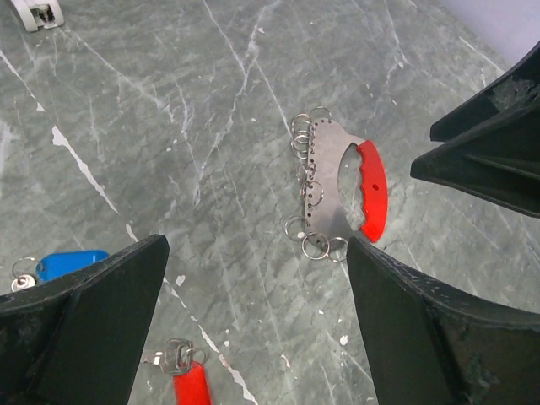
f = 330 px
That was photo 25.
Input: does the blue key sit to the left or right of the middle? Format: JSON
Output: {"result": "left"}
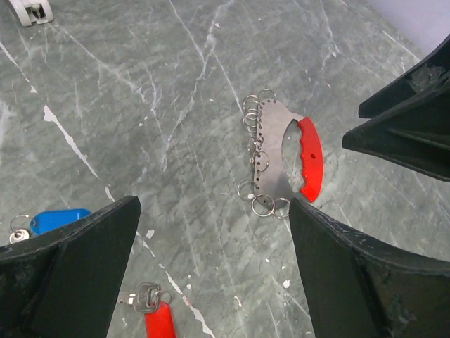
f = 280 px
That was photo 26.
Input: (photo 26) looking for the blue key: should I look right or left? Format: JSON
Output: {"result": "left"}
